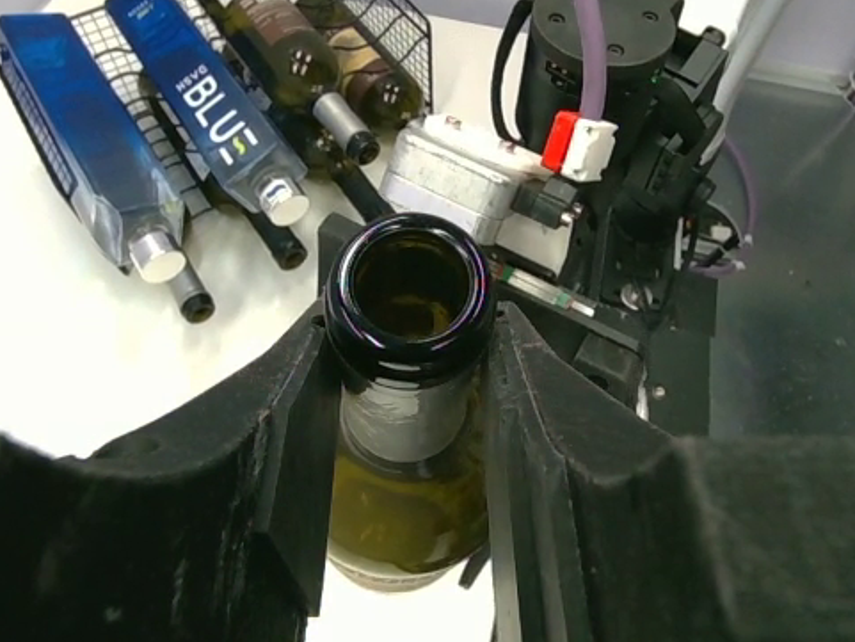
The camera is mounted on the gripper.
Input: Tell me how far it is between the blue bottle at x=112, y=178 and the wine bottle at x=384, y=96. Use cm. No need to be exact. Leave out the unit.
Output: 29
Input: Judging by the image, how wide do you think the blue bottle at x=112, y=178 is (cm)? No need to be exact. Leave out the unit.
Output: 8
